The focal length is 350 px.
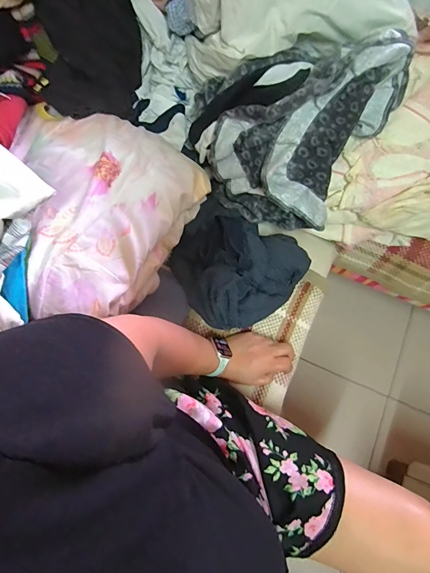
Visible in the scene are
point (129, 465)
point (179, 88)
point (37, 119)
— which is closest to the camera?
point (129, 465)

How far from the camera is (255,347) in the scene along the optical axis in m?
0.605

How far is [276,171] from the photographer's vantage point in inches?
21.48

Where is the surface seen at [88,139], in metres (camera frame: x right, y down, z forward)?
(-0.204, -0.237, 0.558)

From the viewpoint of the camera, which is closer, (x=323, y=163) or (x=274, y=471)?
(x=274, y=471)

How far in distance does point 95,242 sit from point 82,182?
3.98 inches

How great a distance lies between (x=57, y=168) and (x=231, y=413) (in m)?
0.457

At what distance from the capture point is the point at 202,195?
1.912 feet

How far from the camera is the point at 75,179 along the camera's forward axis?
0.520 metres

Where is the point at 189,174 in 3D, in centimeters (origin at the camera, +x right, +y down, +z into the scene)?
(-4.3, -18.6, 57.3)

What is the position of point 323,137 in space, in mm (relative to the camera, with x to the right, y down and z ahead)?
(163, -223, 517)

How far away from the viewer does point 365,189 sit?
583 mm

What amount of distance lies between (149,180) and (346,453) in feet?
2.845

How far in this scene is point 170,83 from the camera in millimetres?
692

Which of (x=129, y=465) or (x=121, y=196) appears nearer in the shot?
(x=129, y=465)

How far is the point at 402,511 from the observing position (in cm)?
44.3

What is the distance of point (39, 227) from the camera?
18.91 inches

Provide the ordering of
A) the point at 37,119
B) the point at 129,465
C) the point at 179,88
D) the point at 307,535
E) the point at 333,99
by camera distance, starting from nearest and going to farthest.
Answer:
the point at 129,465
the point at 307,535
the point at 333,99
the point at 37,119
the point at 179,88

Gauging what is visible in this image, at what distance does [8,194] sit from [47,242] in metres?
0.117

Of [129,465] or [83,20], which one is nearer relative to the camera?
[129,465]

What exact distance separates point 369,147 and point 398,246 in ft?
0.741

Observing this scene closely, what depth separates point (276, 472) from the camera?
0.461 m

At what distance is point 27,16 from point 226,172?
0.381 metres
